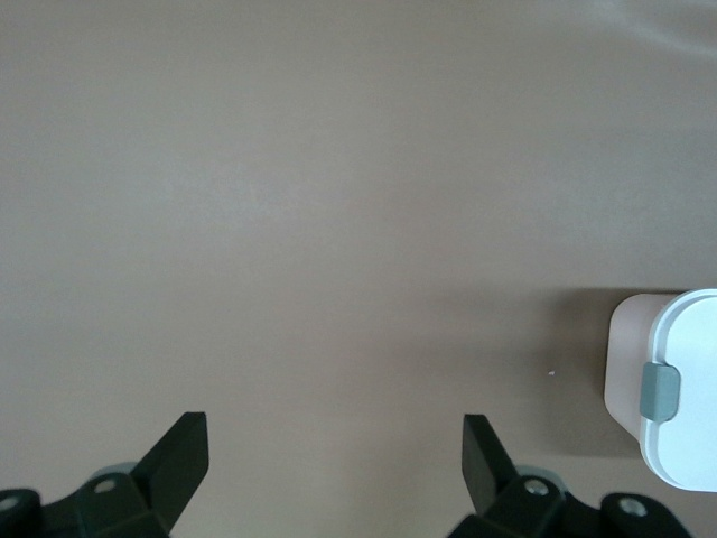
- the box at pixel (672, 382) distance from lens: 48.1 cm.
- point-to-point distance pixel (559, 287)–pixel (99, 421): 71.5 cm.
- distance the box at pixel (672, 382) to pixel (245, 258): 55.6 cm.
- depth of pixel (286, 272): 63.1 cm.
